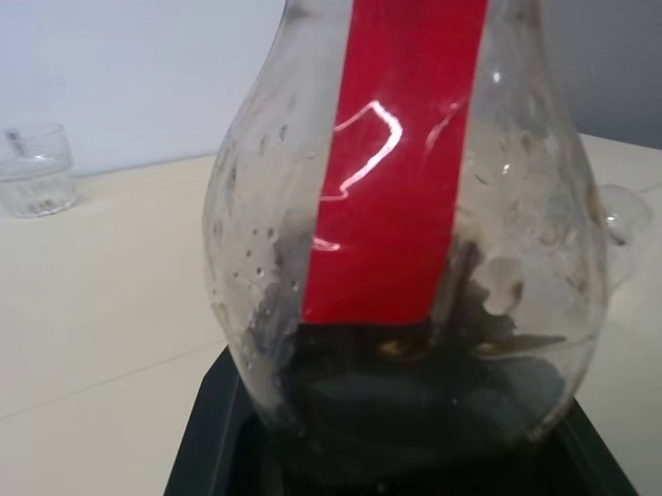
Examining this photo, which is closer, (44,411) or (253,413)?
(253,413)

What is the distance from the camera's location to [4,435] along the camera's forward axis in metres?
0.19

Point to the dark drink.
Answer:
(415, 393)

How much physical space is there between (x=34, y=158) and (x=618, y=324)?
0.50 metres

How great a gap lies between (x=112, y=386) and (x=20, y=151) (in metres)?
0.30

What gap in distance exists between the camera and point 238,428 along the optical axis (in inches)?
2.41

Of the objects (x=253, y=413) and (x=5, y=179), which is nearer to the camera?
(x=253, y=413)

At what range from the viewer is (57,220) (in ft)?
1.35

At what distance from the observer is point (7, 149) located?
0.38m

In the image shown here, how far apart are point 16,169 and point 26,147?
0.098 ft

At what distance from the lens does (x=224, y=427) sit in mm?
61

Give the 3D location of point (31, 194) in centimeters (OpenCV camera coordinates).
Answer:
(-31.1, -5.7, 41.4)

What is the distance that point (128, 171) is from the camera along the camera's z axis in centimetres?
53.1

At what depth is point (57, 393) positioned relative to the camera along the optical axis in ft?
0.71

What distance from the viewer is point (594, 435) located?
0.208 ft

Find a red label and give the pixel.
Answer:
(399, 164)

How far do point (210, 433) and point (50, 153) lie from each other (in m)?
0.44

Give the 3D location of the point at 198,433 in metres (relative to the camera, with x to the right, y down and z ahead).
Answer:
(-0.020, 0.028, 0.061)
